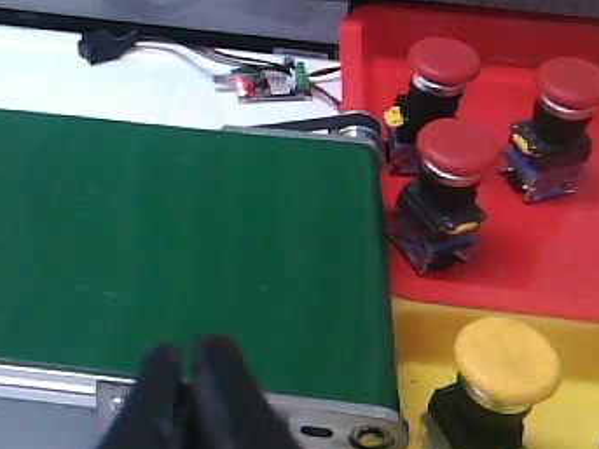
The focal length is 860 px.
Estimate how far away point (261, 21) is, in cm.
59.4
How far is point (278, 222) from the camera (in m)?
0.376
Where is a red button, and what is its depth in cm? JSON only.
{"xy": [444, 62], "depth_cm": 45.2}
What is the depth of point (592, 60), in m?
0.563
